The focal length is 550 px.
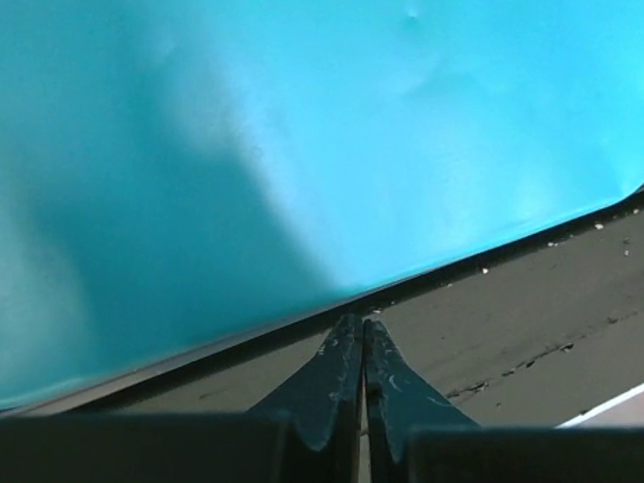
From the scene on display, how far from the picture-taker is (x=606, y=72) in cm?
12.1

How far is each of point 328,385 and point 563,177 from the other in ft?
0.26

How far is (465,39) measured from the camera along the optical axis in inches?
4.24

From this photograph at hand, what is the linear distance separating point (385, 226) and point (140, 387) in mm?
133

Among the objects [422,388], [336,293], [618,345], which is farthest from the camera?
[618,345]

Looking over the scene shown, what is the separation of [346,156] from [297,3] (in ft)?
0.09

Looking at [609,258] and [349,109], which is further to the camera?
[609,258]

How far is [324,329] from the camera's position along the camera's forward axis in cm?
21.6

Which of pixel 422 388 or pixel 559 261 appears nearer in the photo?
pixel 422 388

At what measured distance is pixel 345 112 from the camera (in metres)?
0.10

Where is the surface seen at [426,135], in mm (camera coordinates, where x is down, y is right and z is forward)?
(-22, 21, 111)

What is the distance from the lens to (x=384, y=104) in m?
0.11

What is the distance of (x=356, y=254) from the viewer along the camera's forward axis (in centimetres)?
11.5

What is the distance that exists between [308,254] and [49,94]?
58mm

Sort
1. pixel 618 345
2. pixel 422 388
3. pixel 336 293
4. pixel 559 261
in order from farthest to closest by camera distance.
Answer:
1. pixel 618 345
2. pixel 559 261
3. pixel 336 293
4. pixel 422 388

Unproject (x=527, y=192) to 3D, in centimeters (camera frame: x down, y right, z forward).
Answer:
(-1.2, 4.8, 12.5)

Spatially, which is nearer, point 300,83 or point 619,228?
point 300,83

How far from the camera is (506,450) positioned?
0.03m

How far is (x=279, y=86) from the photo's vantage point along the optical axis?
100 millimetres

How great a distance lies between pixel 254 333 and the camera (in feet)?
0.70

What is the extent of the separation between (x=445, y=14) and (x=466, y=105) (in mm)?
18

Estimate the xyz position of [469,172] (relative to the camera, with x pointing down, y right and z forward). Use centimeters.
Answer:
(-1.5, 3.2, 11.7)

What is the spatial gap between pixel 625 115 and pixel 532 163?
2.9 centimetres
